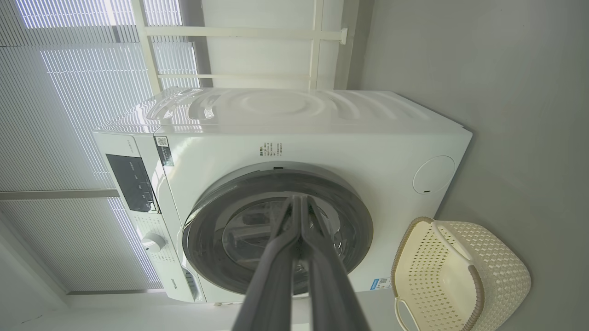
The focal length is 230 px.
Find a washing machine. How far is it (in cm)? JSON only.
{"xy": [213, 151], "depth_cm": 46.4}
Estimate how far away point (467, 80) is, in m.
0.537
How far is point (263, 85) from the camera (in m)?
1.361
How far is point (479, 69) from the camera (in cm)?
50.3
